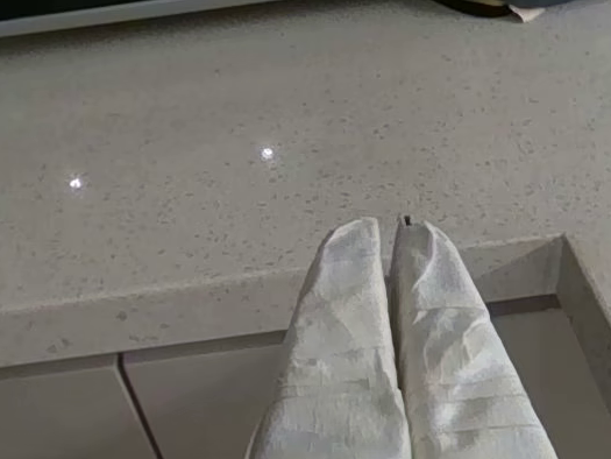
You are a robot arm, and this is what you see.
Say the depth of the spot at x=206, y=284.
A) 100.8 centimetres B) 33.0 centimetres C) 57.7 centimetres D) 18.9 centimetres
B
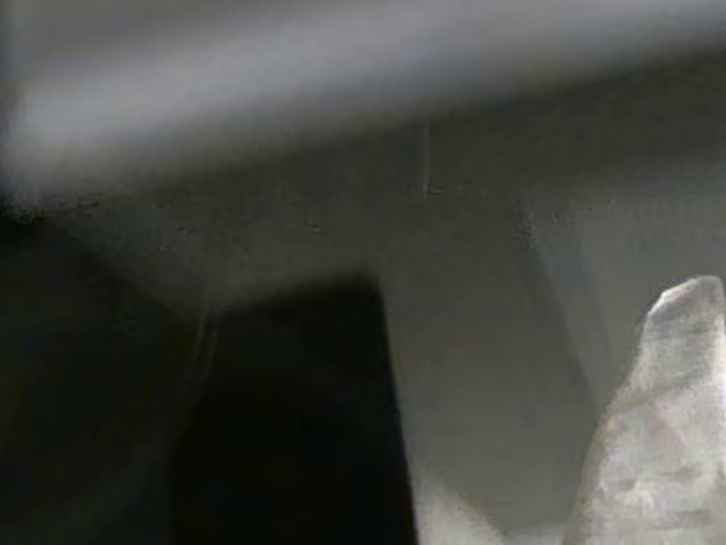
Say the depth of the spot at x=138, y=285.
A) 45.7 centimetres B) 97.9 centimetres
A
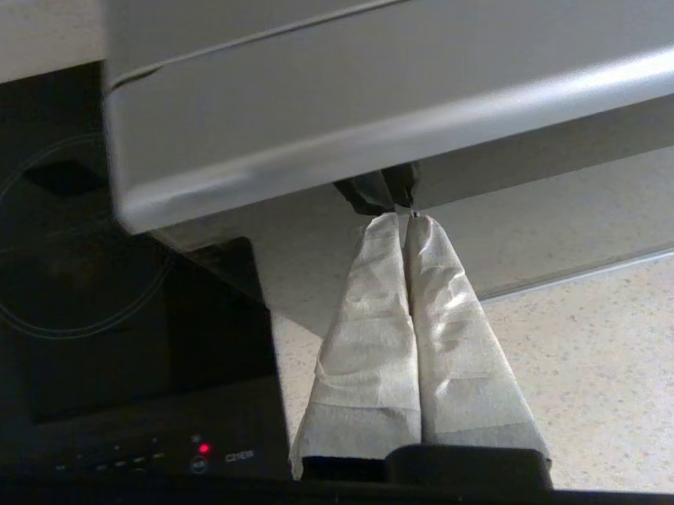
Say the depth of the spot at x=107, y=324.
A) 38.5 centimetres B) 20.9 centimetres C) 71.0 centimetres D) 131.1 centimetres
A
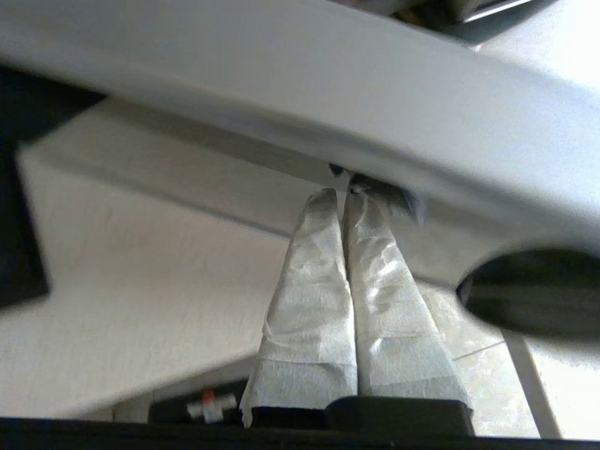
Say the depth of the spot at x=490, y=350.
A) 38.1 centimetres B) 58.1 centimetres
A
